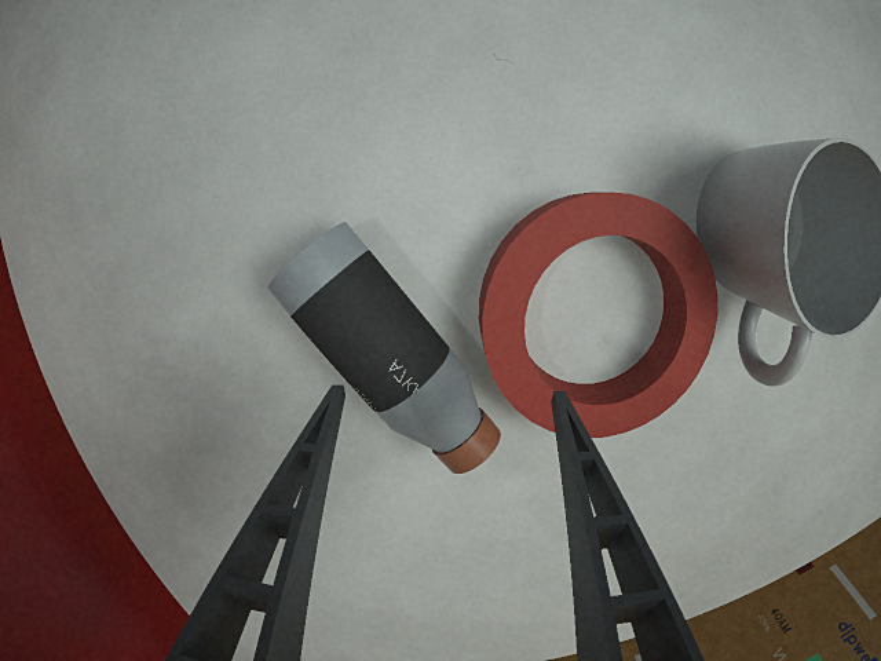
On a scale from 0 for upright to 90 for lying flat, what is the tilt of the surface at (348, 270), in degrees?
47
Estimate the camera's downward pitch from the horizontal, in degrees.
73
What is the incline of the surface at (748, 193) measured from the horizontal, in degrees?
89
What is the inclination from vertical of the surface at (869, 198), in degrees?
0
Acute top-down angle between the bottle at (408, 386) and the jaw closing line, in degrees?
51
